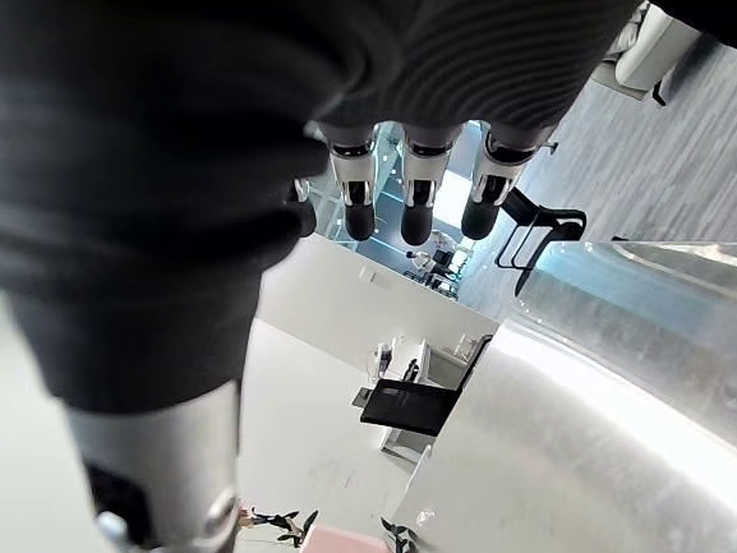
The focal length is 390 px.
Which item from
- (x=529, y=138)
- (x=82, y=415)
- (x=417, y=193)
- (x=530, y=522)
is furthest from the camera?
(x=530, y=522)

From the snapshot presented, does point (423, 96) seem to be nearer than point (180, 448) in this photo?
No

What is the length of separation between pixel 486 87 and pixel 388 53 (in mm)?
27

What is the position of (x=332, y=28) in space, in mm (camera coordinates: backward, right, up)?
(-52, -5, 32)

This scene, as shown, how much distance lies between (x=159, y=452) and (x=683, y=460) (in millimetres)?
322

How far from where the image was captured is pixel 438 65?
75mm

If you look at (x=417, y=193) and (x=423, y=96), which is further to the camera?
(x=417, y=193)

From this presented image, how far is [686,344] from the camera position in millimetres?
293

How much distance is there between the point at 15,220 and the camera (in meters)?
0.047

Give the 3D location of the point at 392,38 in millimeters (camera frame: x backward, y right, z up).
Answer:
(-62, 4, 37)

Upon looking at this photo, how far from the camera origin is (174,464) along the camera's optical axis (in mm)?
61

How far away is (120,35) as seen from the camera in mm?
39

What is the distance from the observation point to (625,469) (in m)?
0.288

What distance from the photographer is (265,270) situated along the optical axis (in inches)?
2.36

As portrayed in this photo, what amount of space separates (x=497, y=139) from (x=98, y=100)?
0.371 feet

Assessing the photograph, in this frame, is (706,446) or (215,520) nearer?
(215,520)

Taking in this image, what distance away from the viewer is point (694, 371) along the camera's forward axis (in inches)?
10.84

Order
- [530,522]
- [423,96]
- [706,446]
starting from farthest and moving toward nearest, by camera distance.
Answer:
1. [530,522]
2. [706,446]
3. [423,96]

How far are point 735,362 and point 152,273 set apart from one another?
340 mm

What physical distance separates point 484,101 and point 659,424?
305 mm

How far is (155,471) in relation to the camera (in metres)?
0.060

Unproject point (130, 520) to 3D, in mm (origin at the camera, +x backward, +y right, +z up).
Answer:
(-61, -40, -41)

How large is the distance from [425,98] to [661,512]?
31.1 centimetres
